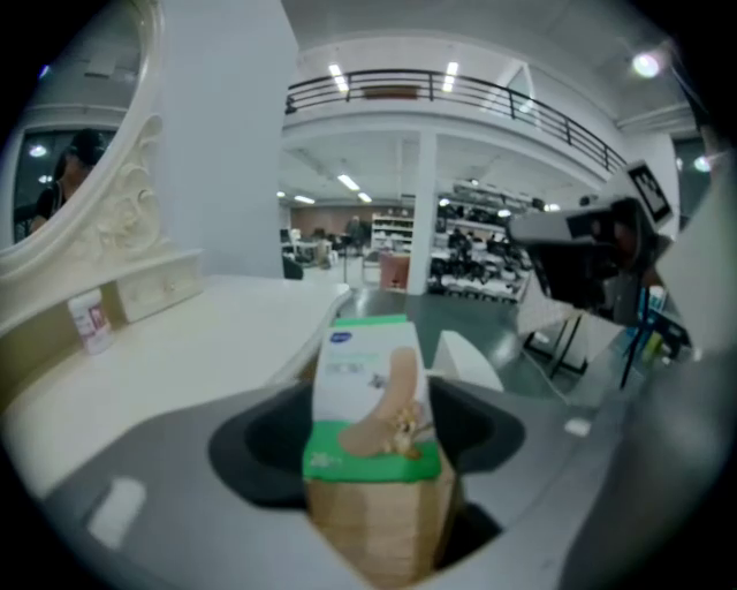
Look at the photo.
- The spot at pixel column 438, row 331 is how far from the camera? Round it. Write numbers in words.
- One hundred fifty-seven centimetres.
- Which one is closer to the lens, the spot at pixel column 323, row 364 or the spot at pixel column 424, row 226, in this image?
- The spot at pixel column 323, row 364.
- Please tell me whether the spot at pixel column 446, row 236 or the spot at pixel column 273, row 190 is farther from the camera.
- The spot at pixel column 446, row 236.
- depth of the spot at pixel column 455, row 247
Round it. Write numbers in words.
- Two hundred twenty centimetres.
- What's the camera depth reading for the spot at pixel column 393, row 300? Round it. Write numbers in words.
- Two hundred thirty centimetres.
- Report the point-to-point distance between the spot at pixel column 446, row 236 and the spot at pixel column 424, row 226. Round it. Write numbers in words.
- Thirty-five centimetres.
